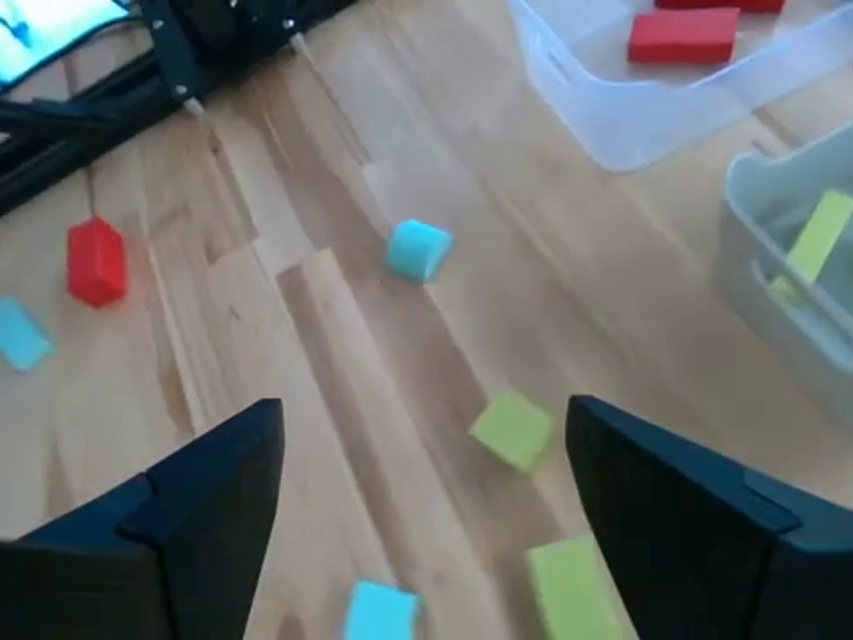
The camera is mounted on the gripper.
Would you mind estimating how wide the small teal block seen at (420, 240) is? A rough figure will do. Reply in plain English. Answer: To fit around the small teal block seen at (420, 240), the fingers should spread 4 centimeters.
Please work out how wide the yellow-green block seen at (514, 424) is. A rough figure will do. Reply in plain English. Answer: The yellow-green block seen at (514, 424) is approximately 3 centimeters in width.
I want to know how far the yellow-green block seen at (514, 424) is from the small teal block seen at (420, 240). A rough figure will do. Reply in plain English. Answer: As the crow flies, the yellow-green block seen at (514, 424) to the small teal block seen at (420, 240) is 14 centimeters.
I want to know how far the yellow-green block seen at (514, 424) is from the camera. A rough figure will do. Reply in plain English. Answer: The distance between the lens and the yellow-green block seen at (514, 424) is 29 centimeters.
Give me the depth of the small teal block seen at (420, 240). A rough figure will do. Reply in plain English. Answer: The range from the camera to the small teal block seen at (420, 240) is 37 centimeters.
